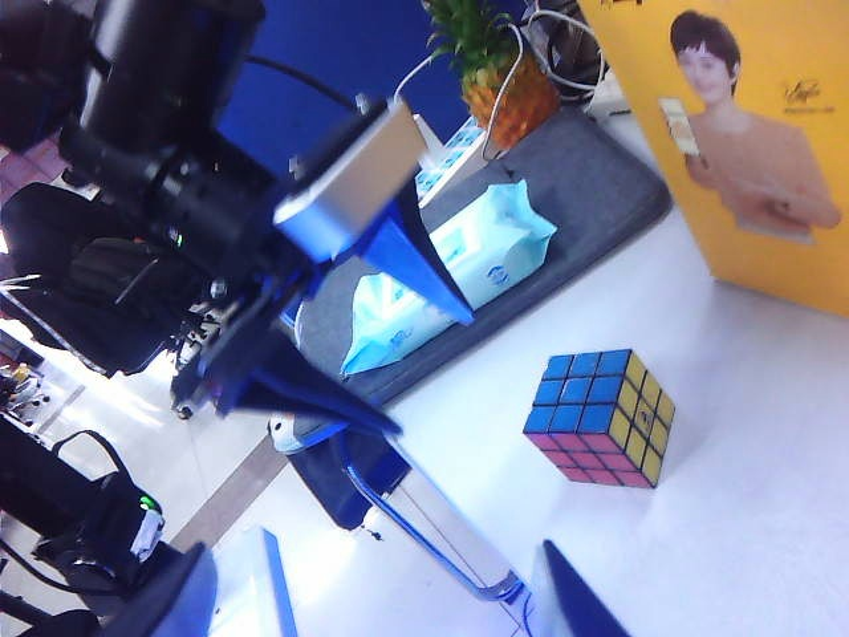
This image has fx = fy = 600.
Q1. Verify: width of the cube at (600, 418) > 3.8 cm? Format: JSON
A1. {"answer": true}

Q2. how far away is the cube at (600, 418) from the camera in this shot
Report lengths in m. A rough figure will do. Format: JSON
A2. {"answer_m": 0.33}

